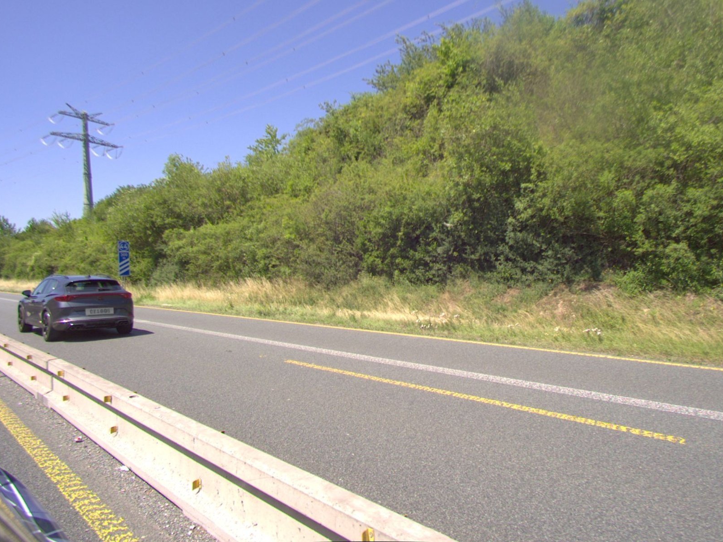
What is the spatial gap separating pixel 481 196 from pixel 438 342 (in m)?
5.15

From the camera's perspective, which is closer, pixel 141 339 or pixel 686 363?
pixel 686 363

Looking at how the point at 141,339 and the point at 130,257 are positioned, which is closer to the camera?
the point at 141,339

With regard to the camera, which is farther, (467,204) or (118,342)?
(467,204)

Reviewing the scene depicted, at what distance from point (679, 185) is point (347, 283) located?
11.1 metres

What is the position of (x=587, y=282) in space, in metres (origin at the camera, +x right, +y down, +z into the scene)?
(5.94, 0.30, 11.68)

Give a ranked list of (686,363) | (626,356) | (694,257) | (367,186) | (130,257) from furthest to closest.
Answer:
(130,257) > (367,186) > (694,257) > (626,356) > (686,363)

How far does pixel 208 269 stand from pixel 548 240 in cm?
1724

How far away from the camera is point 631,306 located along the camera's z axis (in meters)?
10.2

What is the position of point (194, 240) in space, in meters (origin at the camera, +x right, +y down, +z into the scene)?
(-9.03, -1.63, 24.66)

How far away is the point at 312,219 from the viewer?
1986cm

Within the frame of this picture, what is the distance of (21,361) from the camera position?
638 centimetres

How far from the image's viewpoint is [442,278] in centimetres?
1458

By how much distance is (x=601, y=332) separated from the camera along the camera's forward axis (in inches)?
369

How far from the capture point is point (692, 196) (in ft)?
32.4

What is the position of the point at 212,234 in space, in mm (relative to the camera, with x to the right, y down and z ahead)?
(-8065, -1917, 24602)

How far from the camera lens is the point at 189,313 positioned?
1889 cm

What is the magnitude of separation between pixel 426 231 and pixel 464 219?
5.39ft

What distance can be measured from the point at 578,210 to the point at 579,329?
130 inches

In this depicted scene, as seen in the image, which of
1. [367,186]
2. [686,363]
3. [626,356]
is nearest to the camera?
[686,363]

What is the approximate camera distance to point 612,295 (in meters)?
10.9

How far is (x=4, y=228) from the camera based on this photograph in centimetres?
7585

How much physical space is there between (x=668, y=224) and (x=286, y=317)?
11368 millimetres
